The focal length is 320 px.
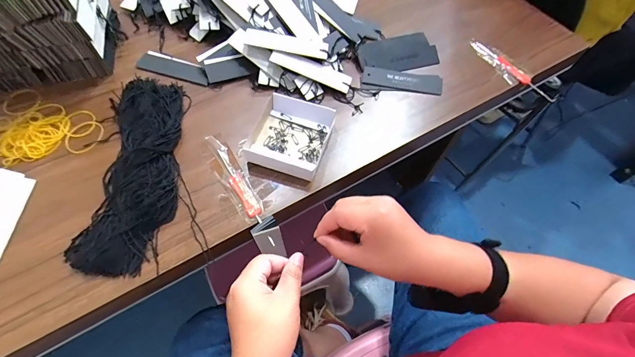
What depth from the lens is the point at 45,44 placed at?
43.2 cm

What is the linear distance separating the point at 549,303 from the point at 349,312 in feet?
2.60

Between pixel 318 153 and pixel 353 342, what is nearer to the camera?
pixel 318 153

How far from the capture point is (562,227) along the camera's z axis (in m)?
1.25

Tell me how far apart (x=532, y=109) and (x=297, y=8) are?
0.79 metres

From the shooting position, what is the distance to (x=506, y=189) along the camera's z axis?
1.32m

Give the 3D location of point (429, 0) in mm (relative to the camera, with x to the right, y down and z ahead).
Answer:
(206, -328, 585)

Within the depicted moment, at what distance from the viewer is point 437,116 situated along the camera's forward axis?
0.57m

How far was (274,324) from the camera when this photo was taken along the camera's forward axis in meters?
0.28

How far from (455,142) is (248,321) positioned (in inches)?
43.40

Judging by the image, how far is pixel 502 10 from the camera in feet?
2.08

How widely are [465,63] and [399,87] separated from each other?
156 mm

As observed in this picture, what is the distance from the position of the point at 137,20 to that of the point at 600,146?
2299 mm

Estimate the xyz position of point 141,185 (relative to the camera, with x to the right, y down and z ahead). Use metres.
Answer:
(-0.208, 0.008, 0.374)

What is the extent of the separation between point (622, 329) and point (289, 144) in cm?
36.7

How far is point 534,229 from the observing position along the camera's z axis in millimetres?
1277

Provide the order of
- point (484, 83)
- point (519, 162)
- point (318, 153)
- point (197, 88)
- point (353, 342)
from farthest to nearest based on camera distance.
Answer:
point (519, 162)
point (353, 342)
point (484, 83)
point (197, 88)
point (318, 153)

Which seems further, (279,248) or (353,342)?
(353,342)

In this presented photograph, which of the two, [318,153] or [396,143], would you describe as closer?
[318,153]

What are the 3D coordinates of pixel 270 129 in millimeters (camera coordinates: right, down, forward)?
(-67, -70, 455)

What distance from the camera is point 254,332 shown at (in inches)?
10.73

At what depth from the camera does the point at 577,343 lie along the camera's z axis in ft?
0.70

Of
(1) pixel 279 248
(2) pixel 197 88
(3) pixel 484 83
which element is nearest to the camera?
(1) pixel 279 248
